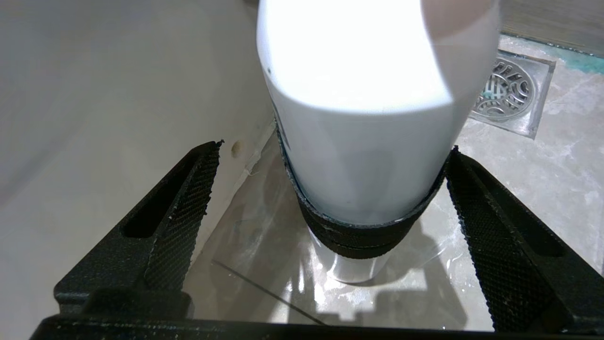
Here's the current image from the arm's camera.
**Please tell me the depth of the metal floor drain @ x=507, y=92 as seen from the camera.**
roughly 325 millimetres

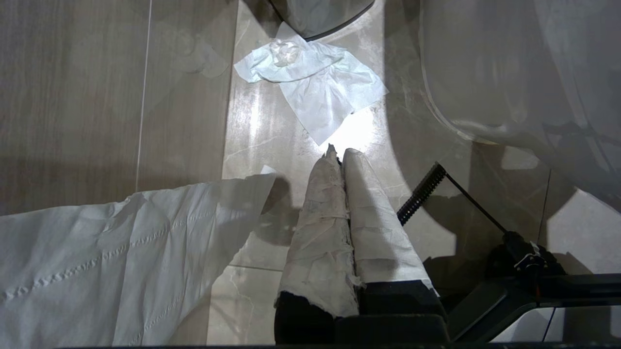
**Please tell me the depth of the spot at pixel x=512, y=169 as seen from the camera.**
roughly 595 millimetres

